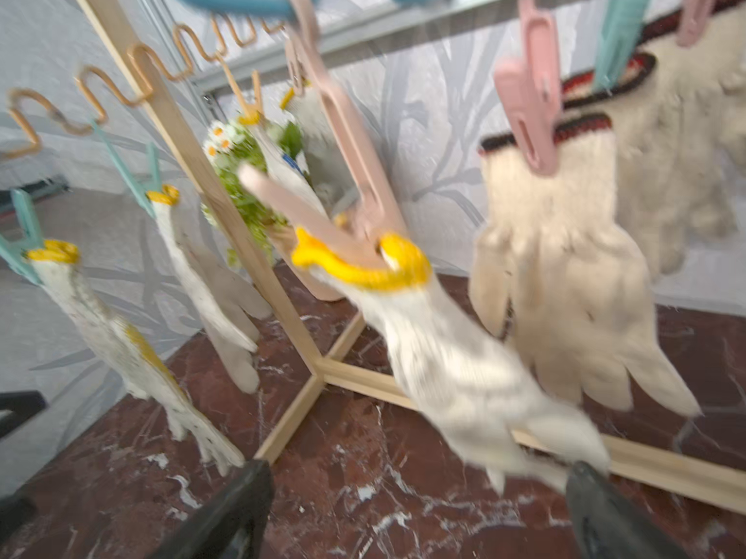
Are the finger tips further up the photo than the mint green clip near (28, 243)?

no

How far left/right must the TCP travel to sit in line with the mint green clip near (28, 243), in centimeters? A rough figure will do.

left by 27 cm

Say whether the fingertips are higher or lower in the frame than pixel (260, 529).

higher

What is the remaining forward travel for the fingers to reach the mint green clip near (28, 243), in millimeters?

approx. 149 mm

